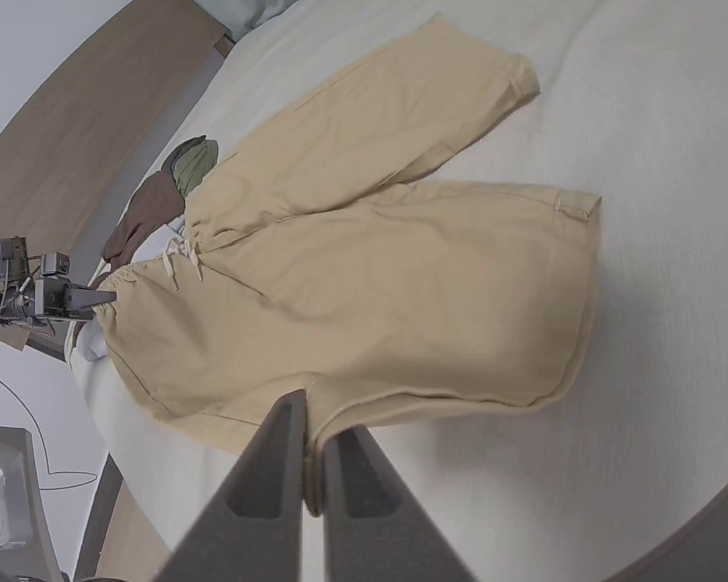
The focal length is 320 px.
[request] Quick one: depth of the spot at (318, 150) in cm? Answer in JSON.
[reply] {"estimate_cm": 32.5}
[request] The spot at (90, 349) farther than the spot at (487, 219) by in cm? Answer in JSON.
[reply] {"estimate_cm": 25.5}
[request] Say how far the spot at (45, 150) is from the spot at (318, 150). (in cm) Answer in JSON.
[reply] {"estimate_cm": 98.4}
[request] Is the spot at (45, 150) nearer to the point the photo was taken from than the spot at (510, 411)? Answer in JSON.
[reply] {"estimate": false}
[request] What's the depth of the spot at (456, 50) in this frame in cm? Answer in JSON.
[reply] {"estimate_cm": 26.5}
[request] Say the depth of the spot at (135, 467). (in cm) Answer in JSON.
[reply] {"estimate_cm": 29.4}
